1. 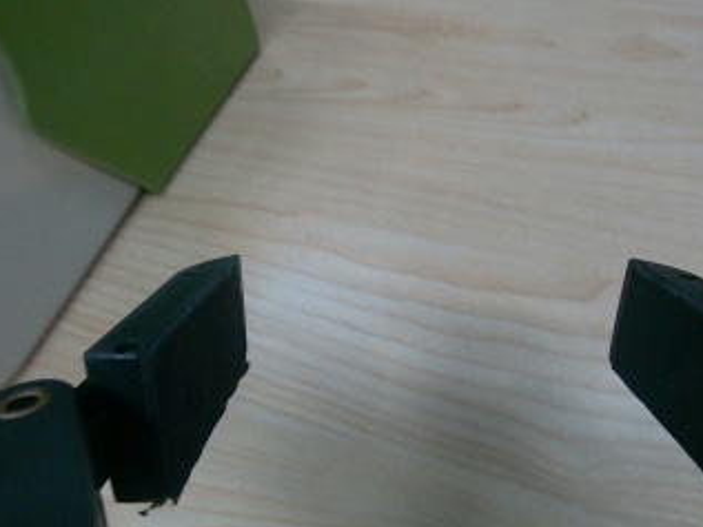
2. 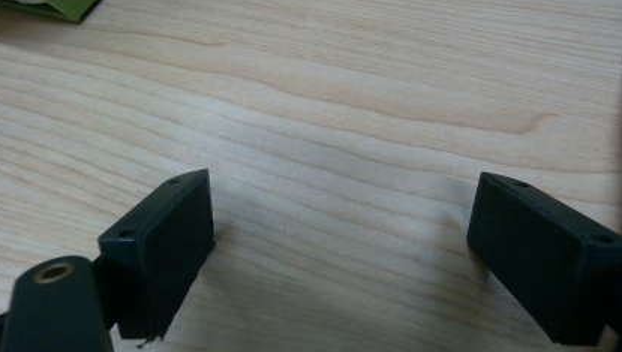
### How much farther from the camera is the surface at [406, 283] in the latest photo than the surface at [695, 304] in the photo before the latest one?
2 centimeters

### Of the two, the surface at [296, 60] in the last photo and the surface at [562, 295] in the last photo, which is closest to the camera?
The surface at [562, 295] in the last photo

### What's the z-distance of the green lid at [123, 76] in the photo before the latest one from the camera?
20 centimeters

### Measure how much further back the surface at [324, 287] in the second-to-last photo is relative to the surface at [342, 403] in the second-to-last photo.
3 centimeters

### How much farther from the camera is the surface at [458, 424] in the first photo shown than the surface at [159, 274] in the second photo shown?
10 centimeters

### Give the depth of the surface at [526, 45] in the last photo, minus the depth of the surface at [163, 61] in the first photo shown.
-7 centimeters

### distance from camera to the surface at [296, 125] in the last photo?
12 centimeters

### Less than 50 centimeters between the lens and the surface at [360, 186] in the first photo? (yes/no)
Yes

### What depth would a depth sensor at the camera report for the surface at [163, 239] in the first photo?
22 centimeters

